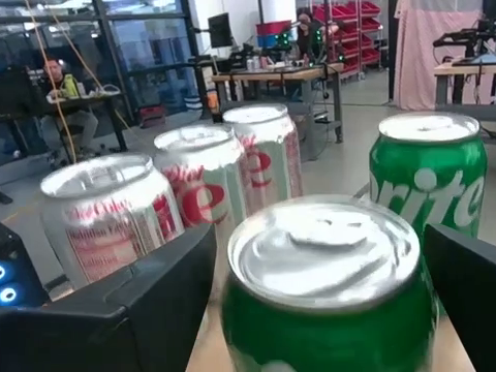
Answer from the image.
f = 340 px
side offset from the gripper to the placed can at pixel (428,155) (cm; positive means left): -5.7
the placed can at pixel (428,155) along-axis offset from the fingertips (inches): 2.7
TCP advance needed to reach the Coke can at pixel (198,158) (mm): 104
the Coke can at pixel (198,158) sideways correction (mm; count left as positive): +71
